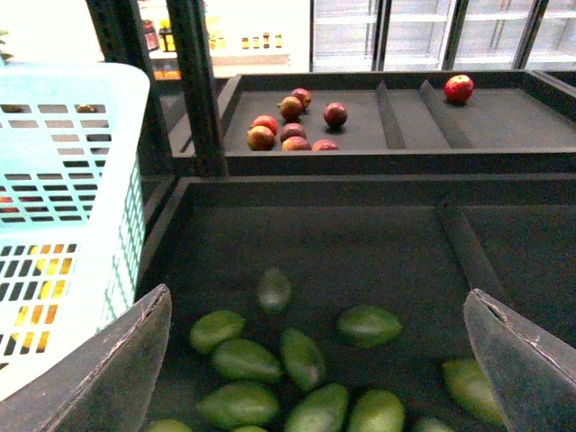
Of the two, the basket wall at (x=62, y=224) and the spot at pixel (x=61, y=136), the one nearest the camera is the spot at pixel (x=61, y=136).
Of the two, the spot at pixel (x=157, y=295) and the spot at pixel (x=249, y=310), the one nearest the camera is the spot at pixel (x=157, y=295).
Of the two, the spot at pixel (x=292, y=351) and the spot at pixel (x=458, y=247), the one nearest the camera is the spot at pixel (x=292, y=351).
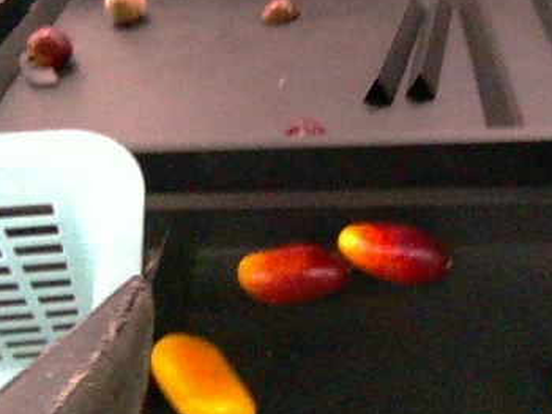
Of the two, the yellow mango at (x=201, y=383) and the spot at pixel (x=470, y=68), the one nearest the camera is the yellow mango at (x=201, y=383).
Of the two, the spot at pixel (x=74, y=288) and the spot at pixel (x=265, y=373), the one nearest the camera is the spot at pixel (x=74, y=288).
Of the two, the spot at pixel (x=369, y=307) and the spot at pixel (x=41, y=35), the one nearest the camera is the spot at pixel (x=369, y=307).
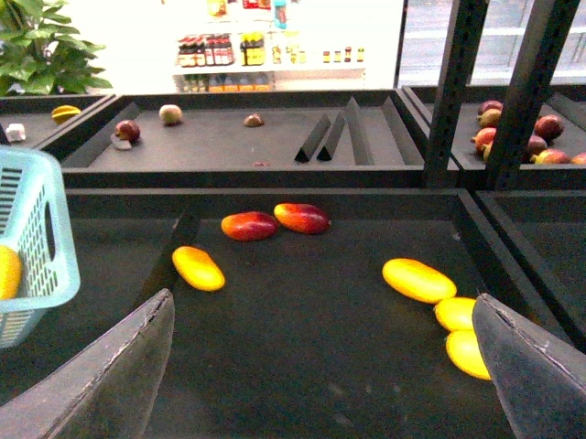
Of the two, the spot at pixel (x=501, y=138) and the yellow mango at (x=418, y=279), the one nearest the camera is the yellow mango at (x=418, y=279).
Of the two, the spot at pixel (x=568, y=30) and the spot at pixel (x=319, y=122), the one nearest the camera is the spot at pixel (x=568, y=30).
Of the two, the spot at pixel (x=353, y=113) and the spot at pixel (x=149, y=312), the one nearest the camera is the spot at pixel (x=149, y=312).
